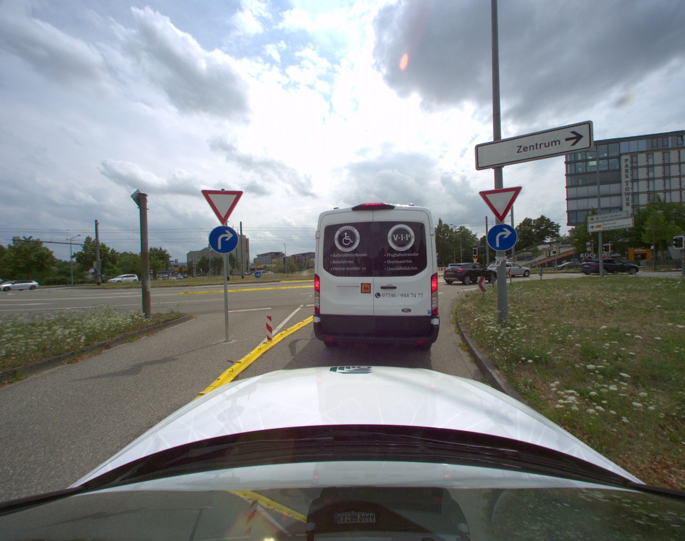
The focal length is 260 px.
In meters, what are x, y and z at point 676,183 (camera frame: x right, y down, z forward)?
(72.76, -18.58, 56.69)

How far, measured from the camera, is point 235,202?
5524 mm

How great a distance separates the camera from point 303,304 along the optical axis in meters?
10.5

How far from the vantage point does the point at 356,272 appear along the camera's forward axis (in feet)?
13.0

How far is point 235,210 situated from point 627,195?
283 ft

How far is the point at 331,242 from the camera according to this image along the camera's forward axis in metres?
4.14

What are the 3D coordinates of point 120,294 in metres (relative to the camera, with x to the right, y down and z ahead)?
(-15.92, 1.76, 17.97)

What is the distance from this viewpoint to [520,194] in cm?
537

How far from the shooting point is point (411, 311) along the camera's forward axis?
3.87 m

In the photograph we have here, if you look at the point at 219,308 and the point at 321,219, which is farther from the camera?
the point at 219,308

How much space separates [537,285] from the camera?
46.3 ft

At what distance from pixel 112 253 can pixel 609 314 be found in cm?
8002

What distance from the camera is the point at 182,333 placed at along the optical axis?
20.2 feet

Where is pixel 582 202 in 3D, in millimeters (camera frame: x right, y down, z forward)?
(55590, -15557, 60460)

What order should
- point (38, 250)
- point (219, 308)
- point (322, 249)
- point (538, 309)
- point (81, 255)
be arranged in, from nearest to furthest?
point (322, 249) < point (538, 309) < point (219, 308) < point (38, 250) < point (81, 255)

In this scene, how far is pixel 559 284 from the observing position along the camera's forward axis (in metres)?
14.2

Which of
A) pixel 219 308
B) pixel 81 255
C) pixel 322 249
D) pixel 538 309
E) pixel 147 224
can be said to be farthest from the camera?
pixel 81 255

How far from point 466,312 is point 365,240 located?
14.5ft

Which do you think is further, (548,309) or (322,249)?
(548,309)

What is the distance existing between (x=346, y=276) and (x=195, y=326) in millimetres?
5293

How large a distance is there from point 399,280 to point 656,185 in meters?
88.8

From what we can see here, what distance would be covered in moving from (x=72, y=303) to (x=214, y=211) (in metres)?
14.9

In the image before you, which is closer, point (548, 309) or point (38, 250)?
point (548, 309)
